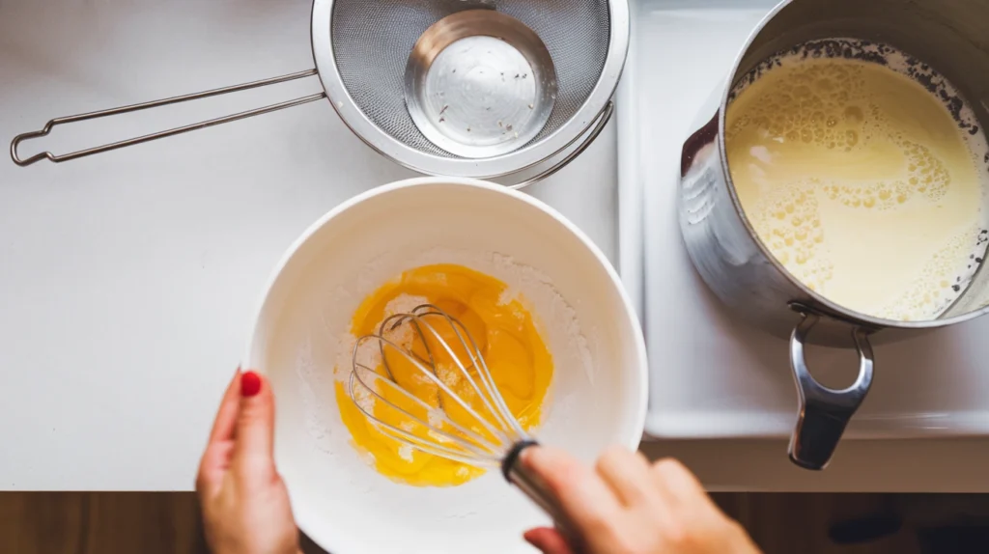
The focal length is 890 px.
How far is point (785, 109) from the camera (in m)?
0.523
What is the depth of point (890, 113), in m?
0.530
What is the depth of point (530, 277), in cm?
56.4
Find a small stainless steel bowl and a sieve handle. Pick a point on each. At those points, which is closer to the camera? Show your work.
Small stainless steel bowl: at (480, 84), depth ≈ 60.1 cm
Sieve handle: at (155, 104), depth ≈ 53.3 cm
Depths: 53.3 < 60.1
Closer: sieve handle
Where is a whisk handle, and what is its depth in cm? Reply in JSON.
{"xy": [537, 490], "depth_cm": 41.5}
